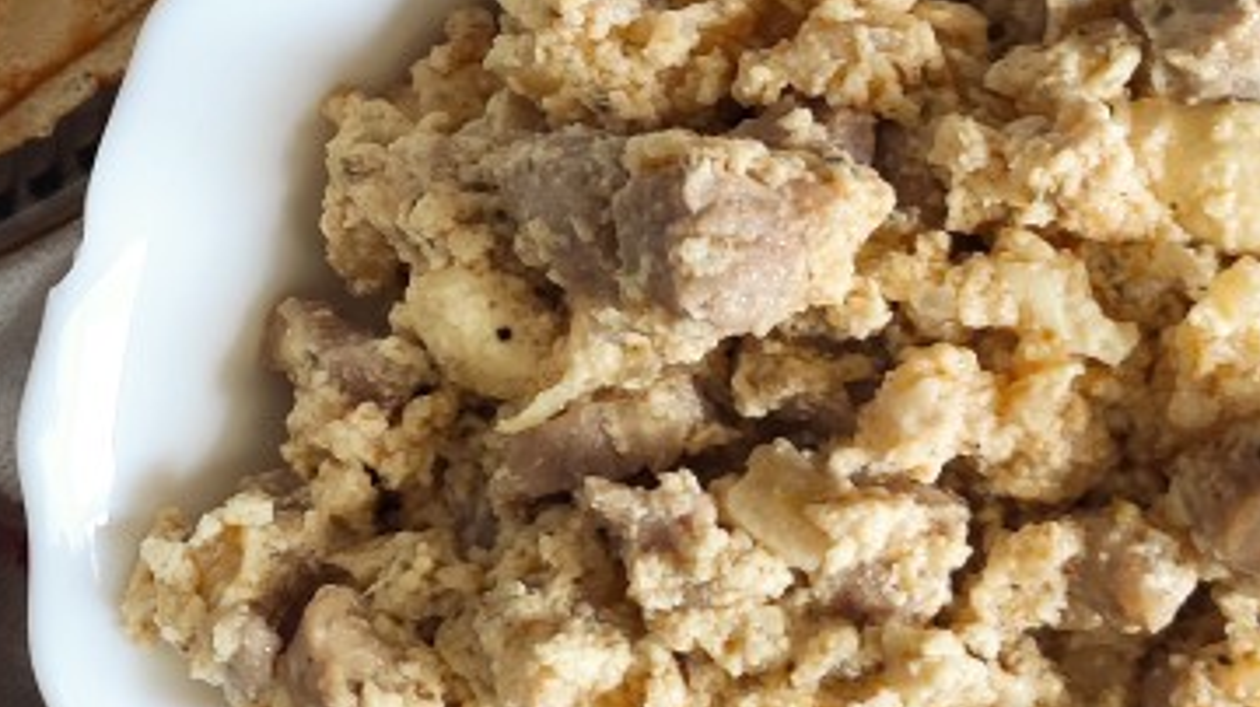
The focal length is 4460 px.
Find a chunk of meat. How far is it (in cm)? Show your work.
Pixel: (691, 222)
Edges: (502, 204), (869, 236)
Size in the image = √((869 − 502)² + (236 − 204)²) = 368 px
Physical size ≈ 3.4 cm
Distance = focal length × physical size ÷ size in the image = 4460 × 3.4 ÷ 368 = 41.2 cm
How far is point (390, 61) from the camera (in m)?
0.454
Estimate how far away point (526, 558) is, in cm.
42.8
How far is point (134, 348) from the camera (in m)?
0.451
